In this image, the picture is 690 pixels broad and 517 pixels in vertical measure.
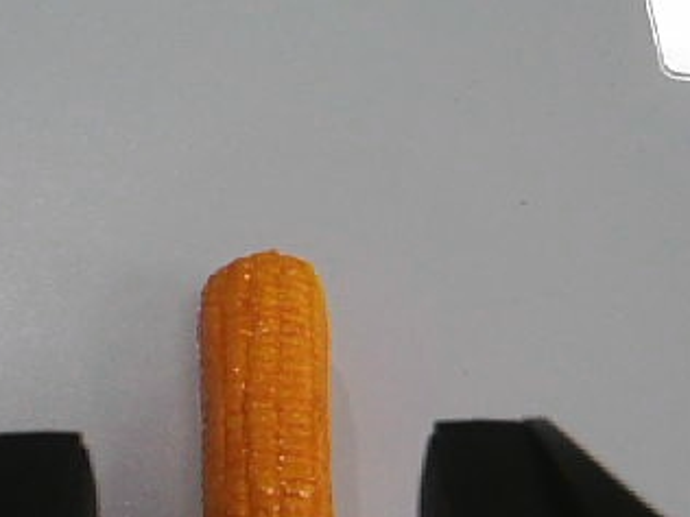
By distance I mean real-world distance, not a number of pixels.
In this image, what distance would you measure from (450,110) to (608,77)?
0.248 feet

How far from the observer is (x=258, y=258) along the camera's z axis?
0.363 meters

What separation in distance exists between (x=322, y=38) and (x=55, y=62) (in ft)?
0.392

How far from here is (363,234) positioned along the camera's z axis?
1.392ft

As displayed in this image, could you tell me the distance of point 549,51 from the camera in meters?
0.495

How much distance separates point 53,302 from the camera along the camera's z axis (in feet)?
1.278

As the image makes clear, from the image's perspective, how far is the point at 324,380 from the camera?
345 mm

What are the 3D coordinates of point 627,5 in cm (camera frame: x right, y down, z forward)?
(13.2, -11.9, 51.9)

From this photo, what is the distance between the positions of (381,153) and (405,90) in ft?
0.126

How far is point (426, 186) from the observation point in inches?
17.41

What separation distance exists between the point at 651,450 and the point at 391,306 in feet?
0.333

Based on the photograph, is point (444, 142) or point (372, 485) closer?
point (372, 485)

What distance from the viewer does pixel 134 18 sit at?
477 mm

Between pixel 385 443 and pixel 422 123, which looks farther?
pixel 422 123

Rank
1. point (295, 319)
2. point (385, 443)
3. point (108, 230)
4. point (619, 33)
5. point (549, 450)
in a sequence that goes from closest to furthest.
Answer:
point (549, 450), point (295, 319), point (385, 443), point (108, 230), point (619, 33)

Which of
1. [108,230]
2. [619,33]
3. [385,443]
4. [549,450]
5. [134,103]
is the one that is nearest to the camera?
[549,450]

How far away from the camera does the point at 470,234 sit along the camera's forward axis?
0.431 meters

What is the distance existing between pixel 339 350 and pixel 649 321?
118 mm

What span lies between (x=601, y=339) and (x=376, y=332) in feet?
0.273

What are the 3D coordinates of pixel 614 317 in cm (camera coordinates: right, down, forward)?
(10.0, 2.2, 41.7)

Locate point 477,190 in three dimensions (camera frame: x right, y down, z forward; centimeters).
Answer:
(5.3, -2.8, 44.4)

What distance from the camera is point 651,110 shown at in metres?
0.481

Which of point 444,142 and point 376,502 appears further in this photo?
point 444,142
